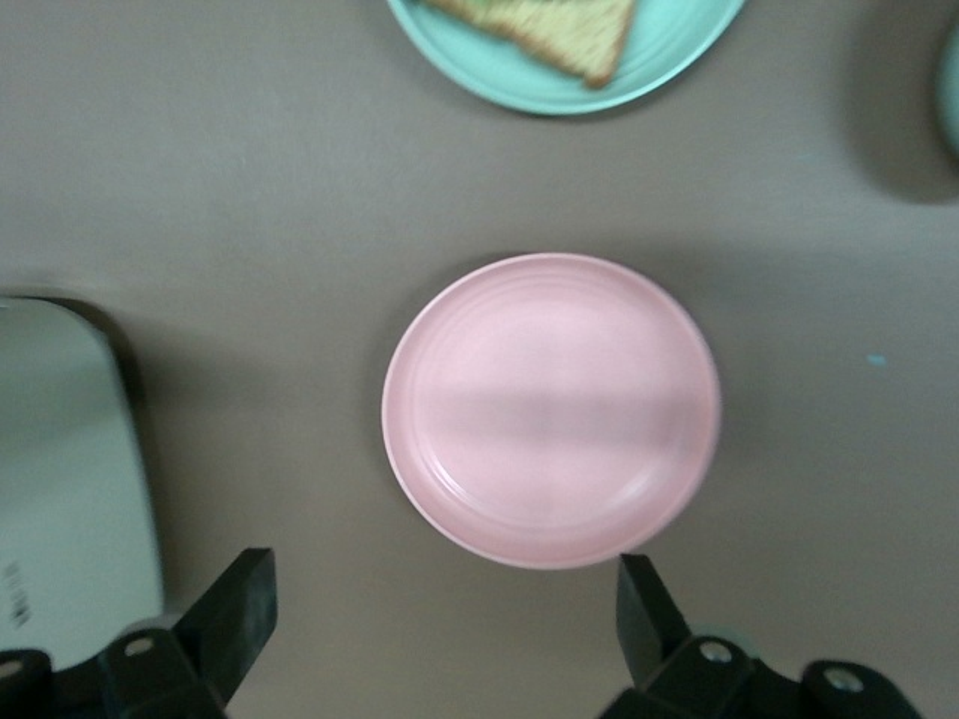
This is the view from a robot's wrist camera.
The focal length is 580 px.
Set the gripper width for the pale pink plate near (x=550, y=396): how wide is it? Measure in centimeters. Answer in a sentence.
The pale pink plate near (x=550, y=396) is roughly 20.2 cm across.
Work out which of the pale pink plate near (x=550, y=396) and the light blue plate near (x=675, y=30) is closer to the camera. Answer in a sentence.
Comparing the pale pink plate near (x=550, y=396) and the light blue plate near (x=675, y=30), the smaller distance from the camera belongs to the light blue plate.
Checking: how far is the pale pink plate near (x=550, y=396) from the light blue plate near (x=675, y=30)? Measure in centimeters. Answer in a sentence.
The direct distance between the pale pink plate near (x=550, y=396) and the light blue plate near (x=675, y=30) works out to 21.0 cm.
